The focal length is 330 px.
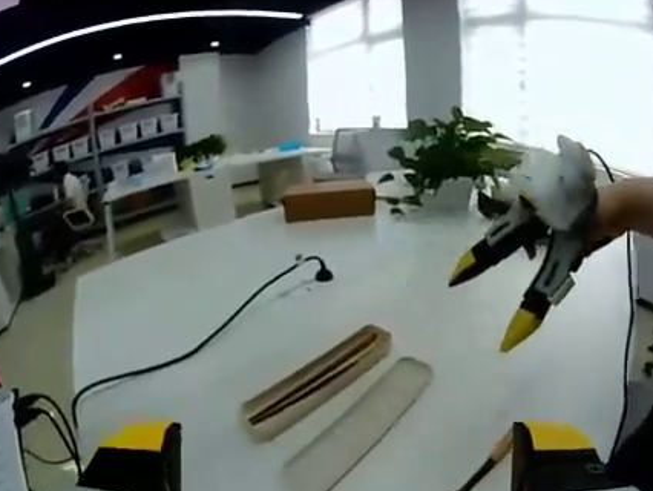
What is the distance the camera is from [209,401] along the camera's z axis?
38.0 cm

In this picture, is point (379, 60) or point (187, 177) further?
point (379, 60)

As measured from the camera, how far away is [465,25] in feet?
6.830

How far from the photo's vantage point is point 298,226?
3.329ft

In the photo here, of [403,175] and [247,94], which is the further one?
[247,94]

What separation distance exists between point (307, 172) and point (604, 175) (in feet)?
8.983

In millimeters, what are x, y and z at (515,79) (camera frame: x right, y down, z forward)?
(1395, -1322, 1938)

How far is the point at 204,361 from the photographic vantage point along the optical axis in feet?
1.501

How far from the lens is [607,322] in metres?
0.423

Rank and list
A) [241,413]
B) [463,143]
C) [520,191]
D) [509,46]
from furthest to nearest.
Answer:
[509,46] > [463,143] > [241,413] > [520,191]

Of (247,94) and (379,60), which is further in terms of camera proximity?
(247,94)

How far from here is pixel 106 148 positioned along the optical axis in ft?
13.327

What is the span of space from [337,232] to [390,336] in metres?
0.517

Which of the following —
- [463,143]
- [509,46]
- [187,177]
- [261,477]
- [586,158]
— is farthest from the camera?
[187,177]

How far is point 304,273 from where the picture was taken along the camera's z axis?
0.707 metres

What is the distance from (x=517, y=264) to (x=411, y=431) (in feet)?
1.737

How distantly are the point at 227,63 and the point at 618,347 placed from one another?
5.917 metres

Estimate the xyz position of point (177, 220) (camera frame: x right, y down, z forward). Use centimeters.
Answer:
(-188.8, -34.8, 379.2)

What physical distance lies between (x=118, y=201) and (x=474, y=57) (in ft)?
16.310

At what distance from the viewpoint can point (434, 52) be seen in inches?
93.16

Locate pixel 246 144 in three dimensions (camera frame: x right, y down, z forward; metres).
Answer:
(-1.413, -1.753, 5.358)

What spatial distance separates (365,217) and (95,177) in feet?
16.289

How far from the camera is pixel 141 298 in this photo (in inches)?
25.85
